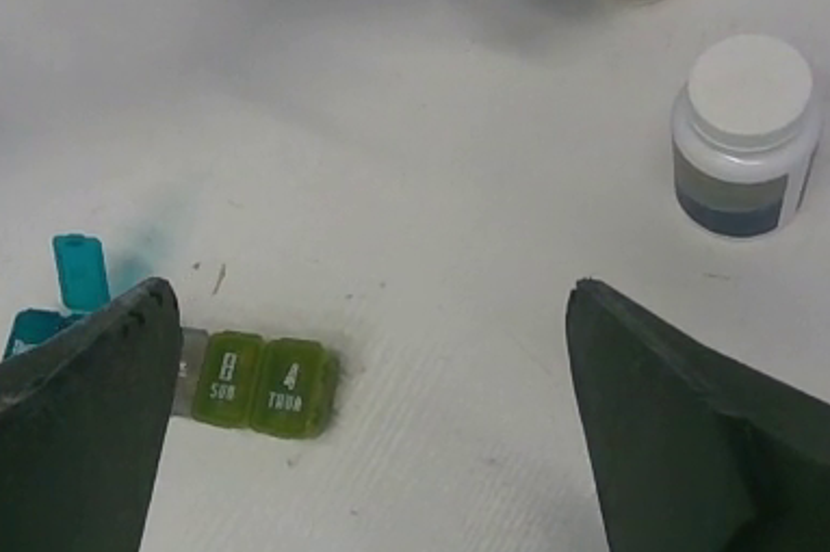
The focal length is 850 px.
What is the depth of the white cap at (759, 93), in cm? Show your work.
Actual size ≈ 3.8 cm
Opposite edges: (688, 93), (813, 93)
Size in the image = 813 - 688 = 125 px
Depth = focal length × actual size / size in the image = 850 × 3.8 / 125 = 25.8 cm
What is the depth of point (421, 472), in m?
0.349
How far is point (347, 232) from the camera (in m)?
0.405
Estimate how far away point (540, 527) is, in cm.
32.6
